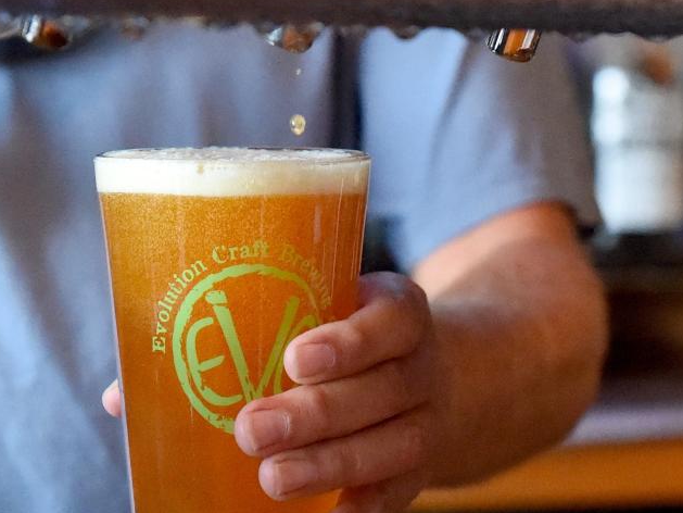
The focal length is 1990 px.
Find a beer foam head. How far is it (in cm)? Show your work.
Location: (232, 172)
Endpoints: (96, 172), (367, 172)
Span in the image = 367 - 96 = 271 px
True span ~ 8.5 cm
Distance from the camera = focal length * true span / span in the image = 1990 * 8.5 / 271 = 62.4 cm
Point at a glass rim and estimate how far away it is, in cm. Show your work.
Location: (219, 149)
Endpoints: (93, 158), (367, 153)
Span in the image = sqrt((367 - 93)**2 + (158 - 153)**2) = 274 px
True span ~ 8.7 cm
Distance from the camera = focal length * true span / span in the image = 1990 * 8.7 / 274 = 63.2 cm
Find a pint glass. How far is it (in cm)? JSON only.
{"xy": [222, 357], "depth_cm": 61.2}
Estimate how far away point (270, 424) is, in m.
0.602
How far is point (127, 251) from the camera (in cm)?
62.4
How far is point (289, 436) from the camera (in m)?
0.607
